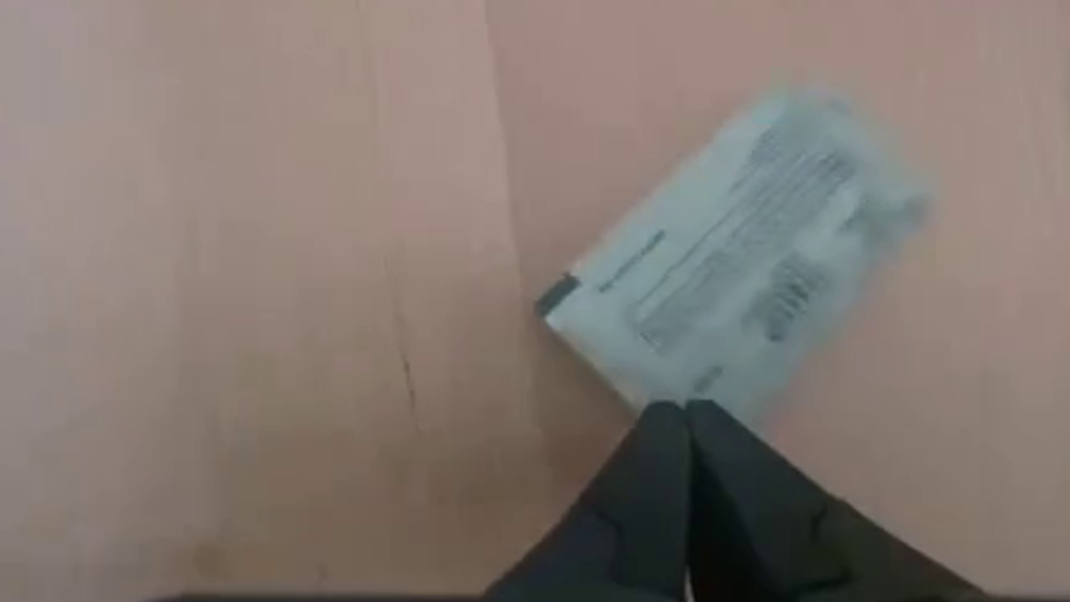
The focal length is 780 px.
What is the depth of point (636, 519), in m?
0.071
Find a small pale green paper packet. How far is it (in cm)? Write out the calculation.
Pixel: (743, 284)
Edge pixels: (615, 392), (871, 136)
Apparent size = √((871 - 615)² + (392 - 136)²) = 362 px
True size ≈ 5.7 cm
Distance from the camera = focal length × true size / apparent size = 780 × 5.7 / 362 = 12.3 cm
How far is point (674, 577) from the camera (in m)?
0.063
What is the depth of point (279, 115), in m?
0.112
